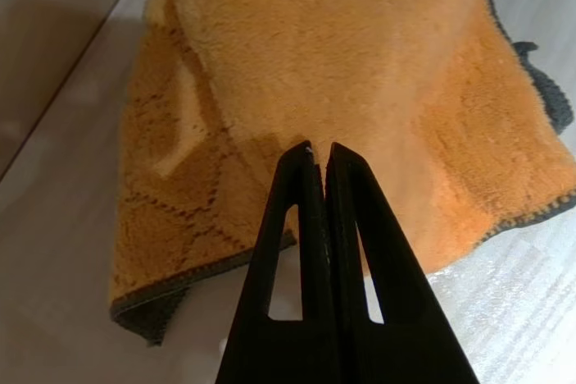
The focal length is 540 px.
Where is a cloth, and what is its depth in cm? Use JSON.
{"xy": [337, 69], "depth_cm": 14.5}
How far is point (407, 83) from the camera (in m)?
0.153
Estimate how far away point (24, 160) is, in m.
0.212
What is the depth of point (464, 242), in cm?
18.2
